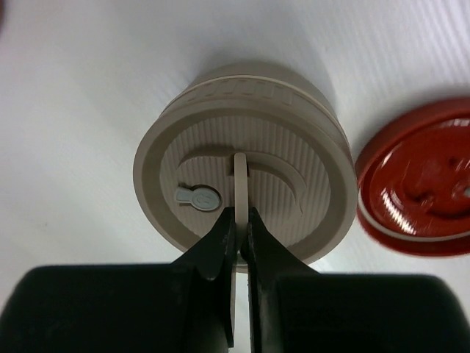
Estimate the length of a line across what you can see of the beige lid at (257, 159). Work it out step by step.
True size ~ 9.9 cm
Opposite edges: (138, 148), (353, 169)
Size in the image = sqrt((353 - 138)**2 + (169 - 148)**2) = 216 px
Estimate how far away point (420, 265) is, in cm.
24.0
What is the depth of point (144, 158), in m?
0.137
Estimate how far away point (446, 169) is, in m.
0.180
